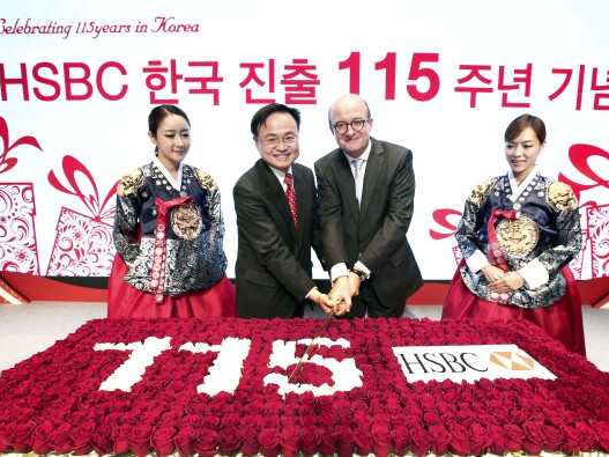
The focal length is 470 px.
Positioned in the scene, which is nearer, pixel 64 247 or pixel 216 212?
pixel 216 212

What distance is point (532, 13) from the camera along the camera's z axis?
9.71 feet

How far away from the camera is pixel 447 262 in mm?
3327

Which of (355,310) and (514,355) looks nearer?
(514,355)

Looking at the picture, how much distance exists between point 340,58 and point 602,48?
1.68 m

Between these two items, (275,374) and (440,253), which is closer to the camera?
(275,374)

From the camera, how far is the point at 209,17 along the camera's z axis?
306 cm

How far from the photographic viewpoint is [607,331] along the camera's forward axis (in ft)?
9.92

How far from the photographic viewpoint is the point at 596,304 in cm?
340

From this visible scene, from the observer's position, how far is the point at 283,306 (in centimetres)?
203

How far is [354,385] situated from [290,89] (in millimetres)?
2356

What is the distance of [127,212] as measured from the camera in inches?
81.3

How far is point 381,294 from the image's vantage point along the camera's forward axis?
2047 mm

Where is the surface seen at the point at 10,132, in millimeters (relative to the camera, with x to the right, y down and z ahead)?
(-2004, -656, 3285)

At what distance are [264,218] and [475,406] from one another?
109 cm

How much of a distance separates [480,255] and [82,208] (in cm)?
270

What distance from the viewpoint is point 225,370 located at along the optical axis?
128cm

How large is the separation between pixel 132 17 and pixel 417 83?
75.1 inches

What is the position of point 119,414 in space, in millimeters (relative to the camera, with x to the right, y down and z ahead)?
(-415, 418, 1072)

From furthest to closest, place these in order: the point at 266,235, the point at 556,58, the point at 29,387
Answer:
the point at 556,58
the point at 266,235
the point at 29,387

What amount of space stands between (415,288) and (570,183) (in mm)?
1746

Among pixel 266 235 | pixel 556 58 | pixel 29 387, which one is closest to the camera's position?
pixel 29 387

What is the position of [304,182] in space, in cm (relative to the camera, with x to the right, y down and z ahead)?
(0, -20, 201)
